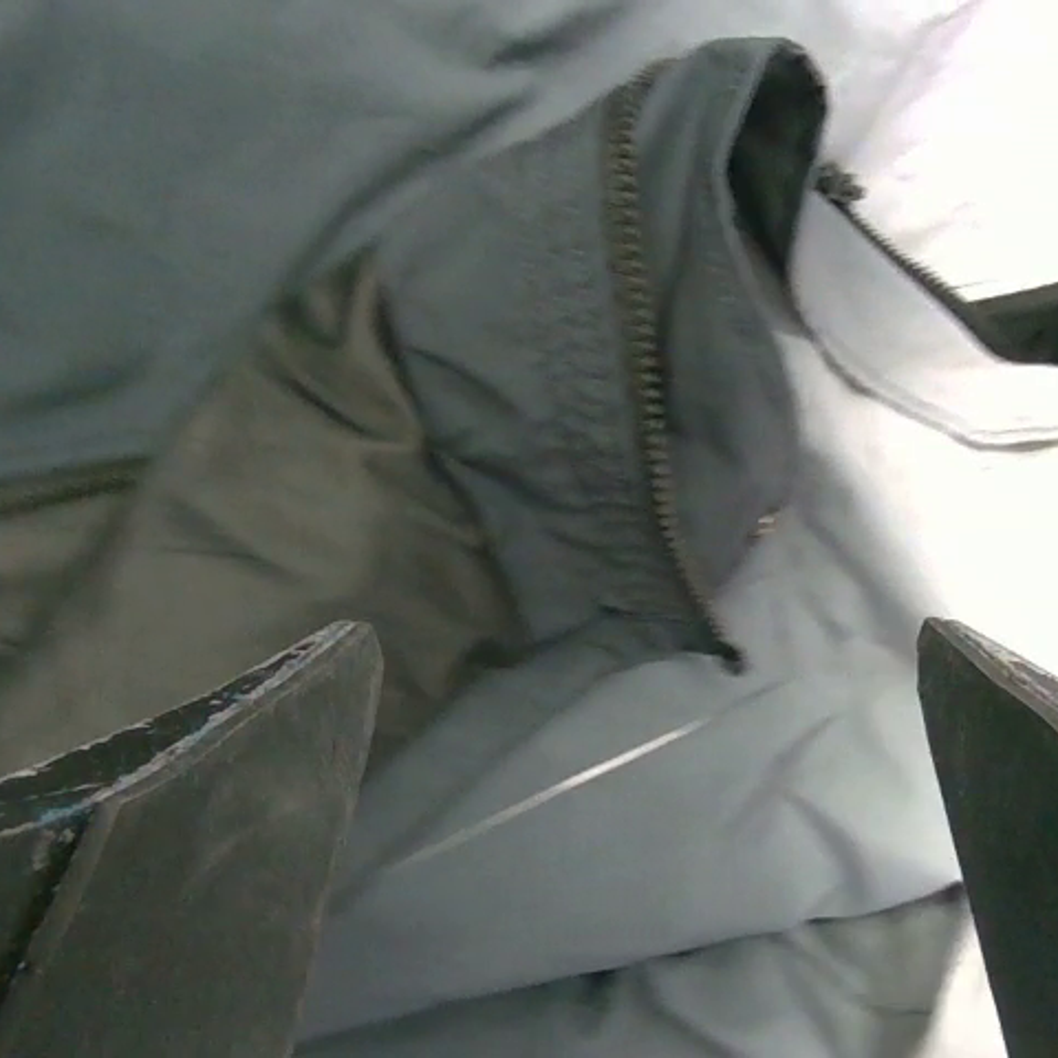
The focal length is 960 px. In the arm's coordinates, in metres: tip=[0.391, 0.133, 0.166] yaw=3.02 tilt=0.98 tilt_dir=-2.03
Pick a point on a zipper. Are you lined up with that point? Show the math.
Zipper: pixel (629, 98)
Spot straight below the gripper: (487, 606)
Gap right in the picture: about 0.019 m
Gap up in the picture: about 0.110 m
Picture right, in the arm's axes = (cos(yaw), sin(yaw)) = (cos(3.02), sin(3.02)) = (-0.993, 0.121)
Picture up, in the arm's axes = (-sin(yaw), cos(yaw)) = (-0.121, -0.993)
Move = gap right * picture right + gap up * picture up = 0.019 * (-0.993, 0.121) + 0.110 * (-0.121, -0.993) = (-0.032, -0.107) m
Goal = tip + move = (0.391, 0.133) + (-0.032, -0.107) = (0.359, 0.026) m
Distance to move = sqrt((-0.032)^2 + (-0.107)^2) = 0.112 m
Lined up (within 0.02 m)? 0.112 >= 0.02, so no
